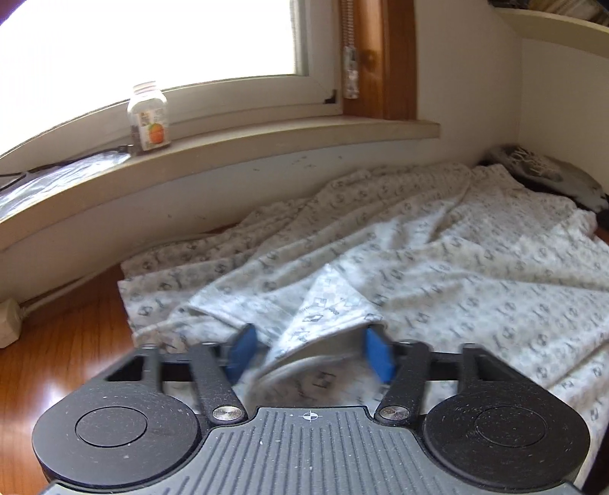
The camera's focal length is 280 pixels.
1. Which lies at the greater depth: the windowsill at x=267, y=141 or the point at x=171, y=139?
The point at x=171, y=139.
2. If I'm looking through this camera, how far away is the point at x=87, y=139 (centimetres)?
26.7 centimetres.
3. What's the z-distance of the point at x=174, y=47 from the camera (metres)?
0.294 metres.
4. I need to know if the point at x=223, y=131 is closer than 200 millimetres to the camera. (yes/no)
No.
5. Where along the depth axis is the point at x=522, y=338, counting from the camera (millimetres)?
163 millimetres.
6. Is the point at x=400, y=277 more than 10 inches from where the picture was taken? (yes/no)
No.
